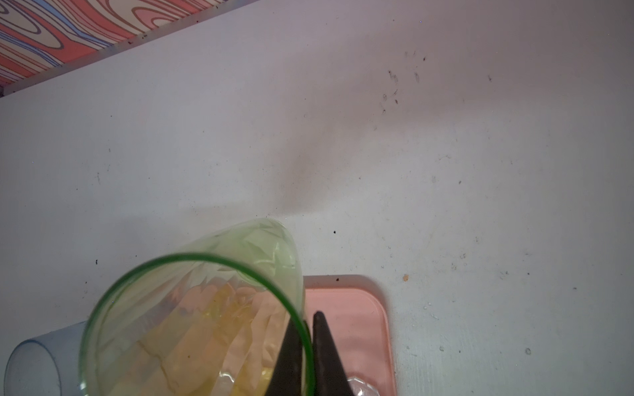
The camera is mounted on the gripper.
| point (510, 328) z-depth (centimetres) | 24.2 |
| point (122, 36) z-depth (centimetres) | 39.9 |
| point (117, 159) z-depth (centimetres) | 37.2 |
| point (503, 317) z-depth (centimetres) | 24.3 |
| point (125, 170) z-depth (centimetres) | 36.6 |
